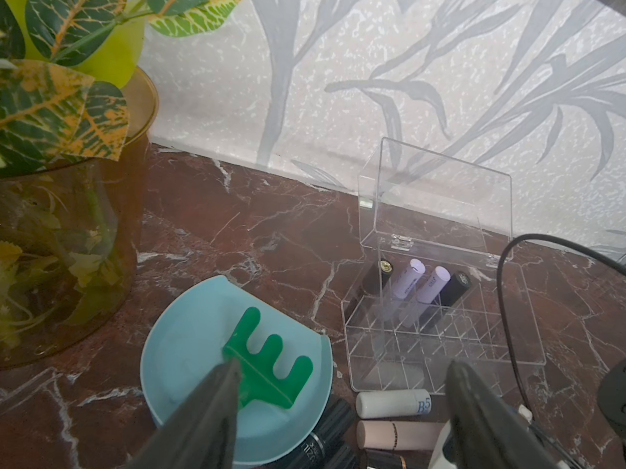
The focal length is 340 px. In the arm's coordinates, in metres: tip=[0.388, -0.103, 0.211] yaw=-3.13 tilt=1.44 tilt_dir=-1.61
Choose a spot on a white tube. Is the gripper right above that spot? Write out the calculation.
White tube: at (392, 403)
Where the gripper would land: below the picture
Error right in the picture ≈ 0.119 m
Error up in the picture ≈ 0.091 m
Picture right, in the arm's axes = (cos(yaw), sin(yaw)) = (cos(-3.13), sin(-3.13)) = (-1.000, -0.012)
Picture up, in the arm's axes = (-sin(yaw), cos(yaw)) = (0.012, -1.000)
Move = error right × picture right + error up × picture up = 0.119 × (-1.000, -0.012) + 0.091 × (0.012, -1.000) = (-0.118, -0.092) m
Goal = tip + move = (0.388, -0.103) + (-0.118, -0.092) = (0.270, -0.195) m
Length of the move = √((-0.118)² + (-0.092)²) = 0.150 m
Lined up (within 0.02 m)? 0.150 ≥ 0.02, so no
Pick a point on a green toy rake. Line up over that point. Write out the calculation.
Green toy rake: at (264, 375)
Where the gripper would land: below the picture
Error right in the picture ≈ 0.005 m
Error up in the picture ≈ 0.093 m
Picture right, in the arm's axes = (cos(yaw), sin(yaw)) = (cos(-3.13), sin(-3.13)) = (-1.000, -0.012)
Picture up, in the arm's axes = (-sin(yaw), cos(yaw)) = (0.012, -1.000)
Move = error right × picture right + error up × picture up = 0.005 × (-1.000, -0.012) + 0.093 × (0.012, -1.000) = (-0.004, -0.093) m
Goal = tip + move = (0.388, -0.103) + (-0.004, -0.093) = (0.384, -0.196) m
Length of the move = √((-0.004)² + (-0.093)²) = 0.093 m
Already lined up (within 0.02 m)? 0.093 ≥ 0.02, so no
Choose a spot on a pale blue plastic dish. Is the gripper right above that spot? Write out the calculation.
Pale blue plastic dish: at (184, 358)
Where the gripper would land: below the picture
Error right in the picture ≈ -0.059 m
Error up in the picture ≈ 0.100 m
Picture right, in the arm's axes = (cos(yaw), sin(yaw)) = (cos(-3.13), sin(-3.13)) = (-1.000, -0.012)
Picture up, in the arm's axes = (-sin(yaw), cos(yaw)) = (0.012, -1.000)
Move = error right × picture right + error up × picture up = -0.059 × (-1.000, -0.012) + 0.100 × (0.012, -1.000) = (0.060, -0.099) m
Goal = tip + move = (0.388, -0.103) + (0.060, -0.099) = (0.448, -0.202) m
Length of the move = √(0.060² + (-0.099)²) = 0.116 m
Lined up (within 0.02 m)? 0.116 ≥ 0.02, so no
